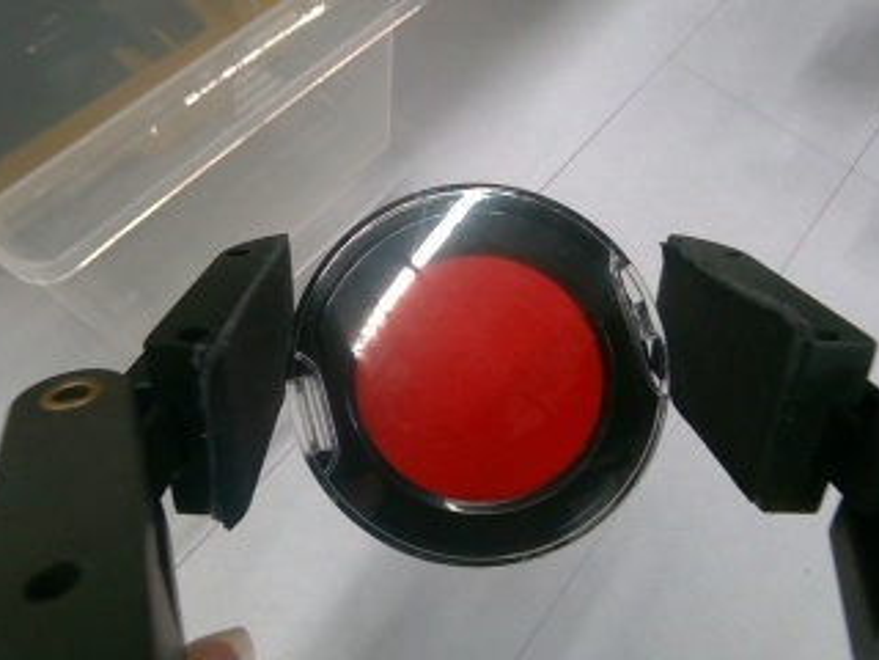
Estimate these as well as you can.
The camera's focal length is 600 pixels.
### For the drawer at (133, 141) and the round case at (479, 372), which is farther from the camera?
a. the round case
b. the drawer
b. the drawer

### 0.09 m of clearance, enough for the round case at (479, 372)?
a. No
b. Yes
b. Yes

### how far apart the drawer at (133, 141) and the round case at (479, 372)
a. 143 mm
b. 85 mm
b. 85 mm

